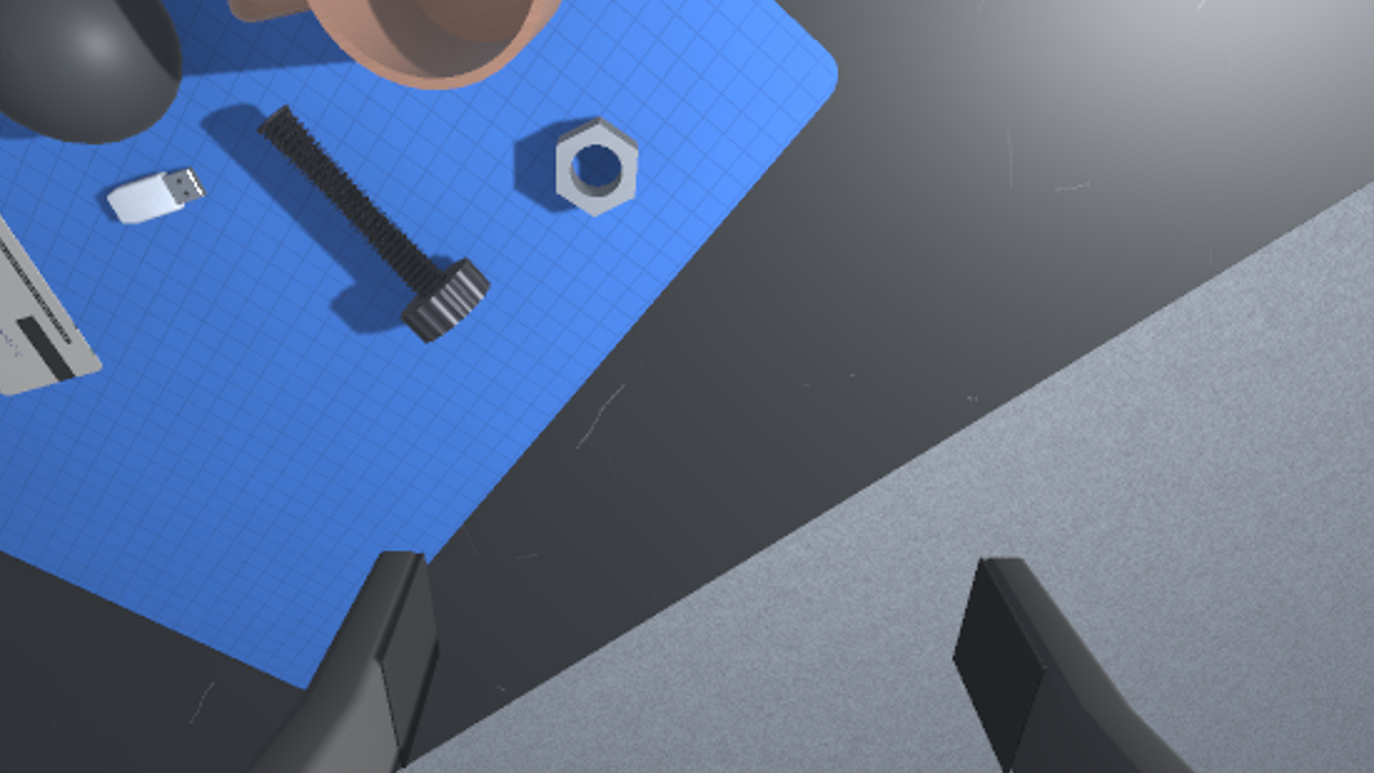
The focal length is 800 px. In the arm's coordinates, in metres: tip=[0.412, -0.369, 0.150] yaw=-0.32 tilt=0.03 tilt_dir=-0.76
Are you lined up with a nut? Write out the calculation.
Nut: pixel (584, 190)
Going straight down, the gripper lands at: (650, 206)
Gap right in the image ≈ -0.027 m
Gap up in the image ≈ 0.009 m
Image right, in the arm's axes = (cos(yaw), sin(yaw)) = (cos(-0.32), sin(-0.32)) = (0.949, -0.315)
Image up, in the arm's axes = (-sin(yaw), cos(yaw)) = (0.315, 0.949)
Move = gap right × image right + gap up × image up = -0.027 × (0.949, -0.315) + 0.009 × (0.315, 0.949) = (-0.023, 0.017) m
Target = tip + move = (0.412, -0.369) + (-0.023, 0.017) = (0.389, -0.352) m
Distance to move = √((-0.023)² + 0.017²) = 0.029 m
Lined up (within 0.02 m)? 0.029 ≥ 0.02, so no
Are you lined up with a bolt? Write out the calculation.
Bolt: pixel (400, 253)
Going straight down, the gripper lands at: (650, 206)
Gap right in the image ≈ -0.102 m
Gap up in the image ≈ -0.013 m
Image right, in the arm's axes = (cos(yaw), sin(yaw)) = (cos(-0.32), sin(-0.32)) = (0.949, -0.315)
Image up, in the arm's axes = (-sin(yaw), cos(yaw)) = (0.315, 0.949)
Move = gap right × image right + gap up × image up = -0.102 × (0.949, -0.315) + (-0.013) × (0.315, 0.949) = (-0.101, 0.020) m
Target = tip + move = (0.412, -0.369) + (-0.101, 0.020) = (0.311, -0.349) m
Distance to move = √((-0.101)² + 0.020²) = 0.103 m
Lined up (within 0.02 m)? 0.103 ≥ 0.02, so no
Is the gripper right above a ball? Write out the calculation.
Ball: pixel (63, 38)
Going straight down, the gripper lands at: (650, 206)
Gap right in the image ≈ -0.188 m
Gap up in the image ≈ 0.071 m
Image right, in the arm's axes = (cos(yaw), sin(yaw)) = (cos(-0.32), sin(-0.32)) = (0.949, -0.315)
Image up, in the arm's axes = (-sin(yaw), cos(yaw)) = (0.315, 0.949)
Move = gap right × image right + gap up × image up = -0.188 × (0.949, -0.315) + 0.071 × (0.315, 0.949) = (-0.156, 0.127) m
Target = tip + move = (0.412, -0.369) + (-0.156, 0.127) = (0.256, -0.242) m
Distance to move = √((-0.156)² + 0.127²) = 0.201 m
Lined up (within 0.02 m)? 0.201 ≥ 0.02, so no
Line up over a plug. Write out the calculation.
Plug: pixel (155, 195)
Going straight down, the gripper lands at: (650, 206)
Gap right in the image ≈ -0.205 m
Gap up in the image ≈ 0.006 m
Image right, in the arm's axes = (cos(yaw), sin(yaw)) = (cos(-0.32), sin(-0.32)) = (0.949, -0.315)
Image up, in the arm's axes = (-sin(yaw), cos(yaw)) = (0.315, 0.949)
Move = gap right × image right + gap up × image up = -0.205 × (0.949, -0.315) + 0.006 × (0.315, 0.949) = (-0.193, 0.070) m
Target = tip + move = (0.412, -0.369) + (-0.193, 0.070) = (0.219, -0.299) m
Distance to move = √((-0.193)² + 0.070²) = 0.205 m
Lined up before moving (within 0.02 m)? 0.205 ≥ 0.02, so no
